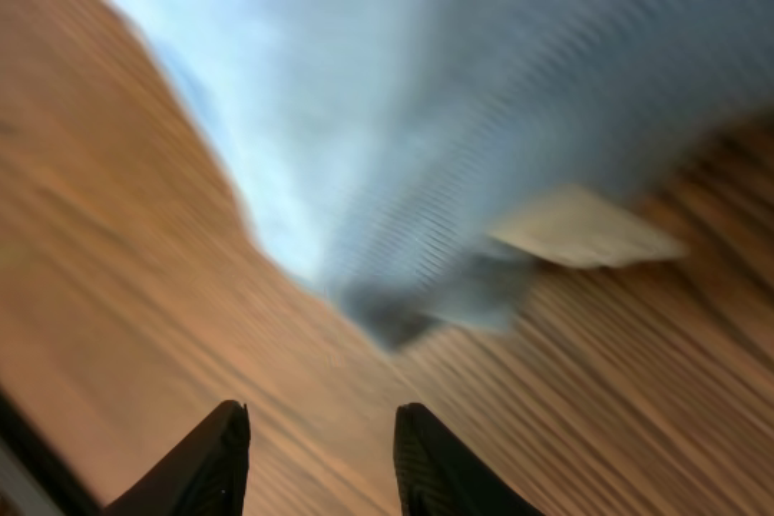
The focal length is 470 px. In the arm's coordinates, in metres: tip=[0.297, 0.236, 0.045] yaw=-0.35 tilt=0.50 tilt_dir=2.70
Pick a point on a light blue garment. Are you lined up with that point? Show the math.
Light blue garment: at (396, 115)
Where the gripper would land: (404, 316)
Offset right in the picture ≈ -0.007 m
Offset up in the picture ≈ 0.056 m
Picture right, in the arm's axes = (cos(yaw), sin(yaw)) = (cos(-0.35), sin(-0.35)) = (0.939, -0.343)
Picture up, in the arm's axes = (-sin(yaw), cos(yaw)) = (0.343, 0.939)
Move = offset right × picture right + offset up × picture up = -0.007 × (0.939, -0.343) + 0.056 × (0.343, 0.939) = (0.013, 0.055) m
New position = tip + move = (0.297, 0.236) + (0.013, 0.055) = (0.310, 0.291) m
Distance to move = √(0.013² + 0.055²) = 0.057 m
Lined up (within 0.02 m)? 0.057 ≥ 0.02, so no
